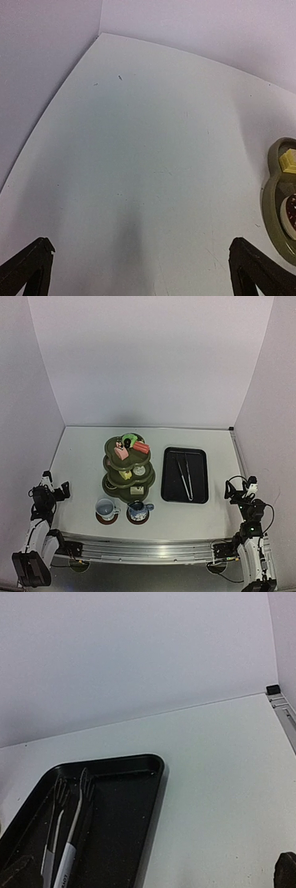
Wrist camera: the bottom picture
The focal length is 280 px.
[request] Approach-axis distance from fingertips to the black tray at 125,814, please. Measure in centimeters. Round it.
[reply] Still 23cm.
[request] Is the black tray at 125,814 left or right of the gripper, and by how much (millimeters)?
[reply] Estimate: 46mm to the left.
